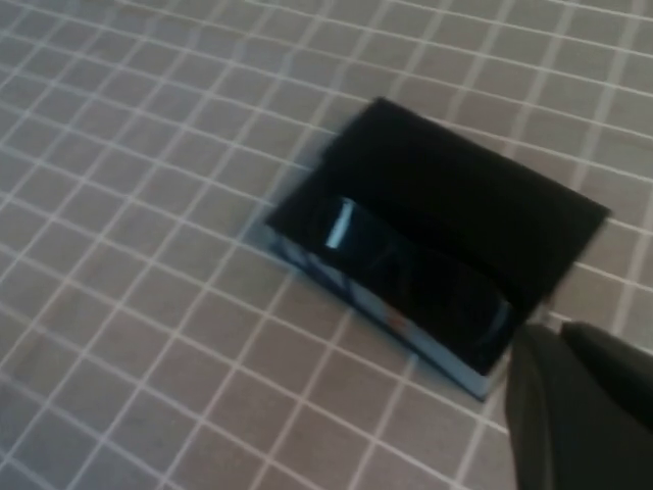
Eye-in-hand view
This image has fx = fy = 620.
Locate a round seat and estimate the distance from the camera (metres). I can't see the round seat here.
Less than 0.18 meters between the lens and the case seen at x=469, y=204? no
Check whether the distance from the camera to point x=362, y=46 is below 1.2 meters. yes
